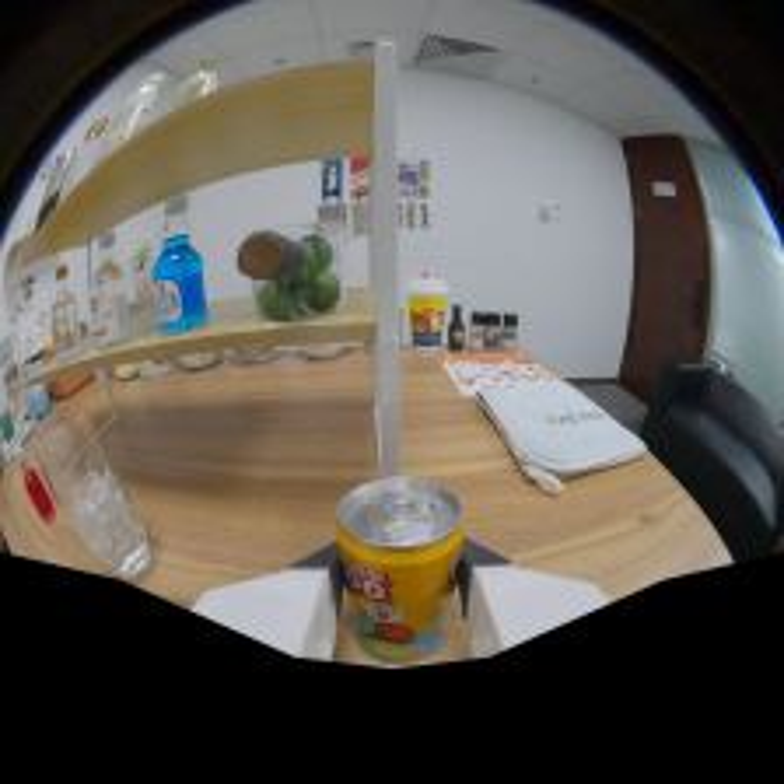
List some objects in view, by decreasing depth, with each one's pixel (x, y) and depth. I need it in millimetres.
1. spice jar: [491, 337], 628 mm
2. small dark bottle: [456, 337], 627 mm
3. spice jar: [477, 330], 621 mm
4. white zippered pouch: [554, 432], 311 mm
5. wooden shelf: [232, 323], 177 mm
6. blue liquid bottle: [176, 278], 148 mm
7. glass jar of limes: [299, 271], 146 mm

